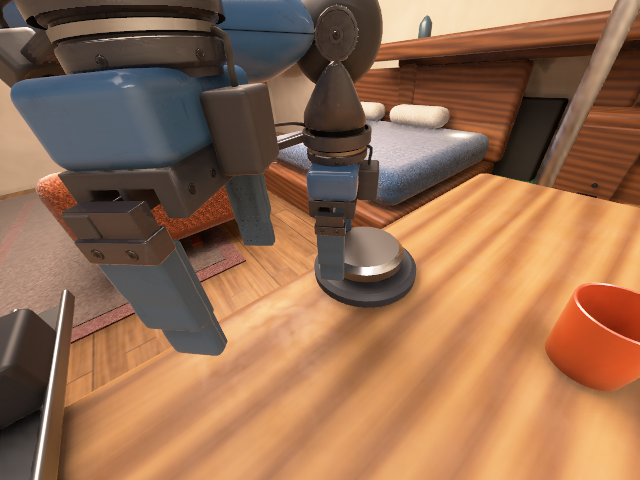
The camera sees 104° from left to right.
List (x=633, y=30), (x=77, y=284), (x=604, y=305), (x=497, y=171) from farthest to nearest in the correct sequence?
(x=497, y=171)
(x=77, y=284)
(x=633, y=30)
(x=604, y=305)

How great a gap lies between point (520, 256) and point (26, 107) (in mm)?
502

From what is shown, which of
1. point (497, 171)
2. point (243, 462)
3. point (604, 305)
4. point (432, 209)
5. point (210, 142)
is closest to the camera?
point (210, 142)

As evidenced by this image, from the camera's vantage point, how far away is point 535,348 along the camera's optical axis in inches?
10.30

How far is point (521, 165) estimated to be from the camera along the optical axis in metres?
1.973

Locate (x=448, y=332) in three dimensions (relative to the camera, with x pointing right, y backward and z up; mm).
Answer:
(147, -284, -106)

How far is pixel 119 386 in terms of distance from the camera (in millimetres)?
263

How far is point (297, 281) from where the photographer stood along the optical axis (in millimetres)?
371

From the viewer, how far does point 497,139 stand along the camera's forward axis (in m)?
1.904

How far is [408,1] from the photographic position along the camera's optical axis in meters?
2.237

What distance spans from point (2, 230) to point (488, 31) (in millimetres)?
4205

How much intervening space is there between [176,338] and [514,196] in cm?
64.6

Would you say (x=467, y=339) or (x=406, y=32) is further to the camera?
(x=406, y=32)

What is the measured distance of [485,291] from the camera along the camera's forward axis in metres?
0.328

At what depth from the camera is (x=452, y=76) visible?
77.68 inches

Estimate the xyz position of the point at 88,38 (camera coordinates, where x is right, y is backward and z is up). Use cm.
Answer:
(-7.7, -8.3, 6.7)

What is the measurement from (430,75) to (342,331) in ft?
8.239

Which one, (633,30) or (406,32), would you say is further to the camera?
(406,32)

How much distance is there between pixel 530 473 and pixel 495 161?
2.331 m

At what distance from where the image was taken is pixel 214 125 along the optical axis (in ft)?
0.353

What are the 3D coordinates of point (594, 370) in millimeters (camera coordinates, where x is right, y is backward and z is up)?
(237, -214, -113)

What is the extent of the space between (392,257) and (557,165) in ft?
4.271

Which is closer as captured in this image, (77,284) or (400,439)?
(400,439)
